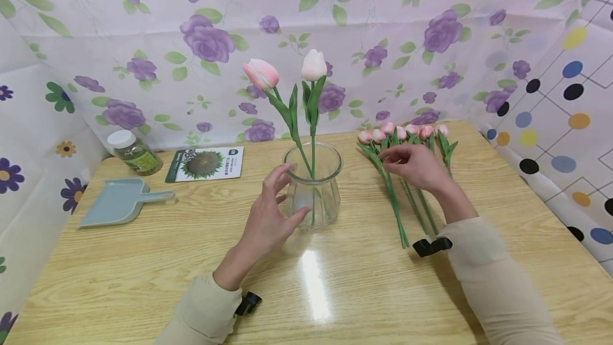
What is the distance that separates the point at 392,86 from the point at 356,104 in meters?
0.093

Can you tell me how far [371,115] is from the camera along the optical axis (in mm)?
625

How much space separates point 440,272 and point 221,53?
0.601 m

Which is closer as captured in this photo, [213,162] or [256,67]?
[256,67]

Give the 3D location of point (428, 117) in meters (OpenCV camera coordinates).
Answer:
(0.341, -0.177, 0.667)

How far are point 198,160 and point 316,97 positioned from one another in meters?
0.381

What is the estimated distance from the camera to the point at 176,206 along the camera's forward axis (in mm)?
511

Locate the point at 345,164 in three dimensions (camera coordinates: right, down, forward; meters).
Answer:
(0.093, -0.024, 0.582)

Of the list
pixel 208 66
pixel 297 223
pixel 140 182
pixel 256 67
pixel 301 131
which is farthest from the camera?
pixel 301 131

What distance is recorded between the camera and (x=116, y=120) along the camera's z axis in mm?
521

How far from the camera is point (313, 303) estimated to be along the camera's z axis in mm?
390

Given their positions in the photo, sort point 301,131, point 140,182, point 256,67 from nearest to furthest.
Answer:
point 256,67 → point 140,182 → point 301,131

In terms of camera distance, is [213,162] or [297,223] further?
[213,162]

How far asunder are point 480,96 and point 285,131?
0.529m

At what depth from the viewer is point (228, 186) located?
540mm

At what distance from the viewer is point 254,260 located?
0.335m

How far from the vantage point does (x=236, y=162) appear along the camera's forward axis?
580 millimetres

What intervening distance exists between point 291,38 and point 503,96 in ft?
1.766

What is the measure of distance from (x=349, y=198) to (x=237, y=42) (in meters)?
0.408

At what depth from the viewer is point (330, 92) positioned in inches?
21.77

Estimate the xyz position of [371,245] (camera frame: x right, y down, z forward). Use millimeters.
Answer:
(122, 154, 454)

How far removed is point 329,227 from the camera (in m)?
0.480
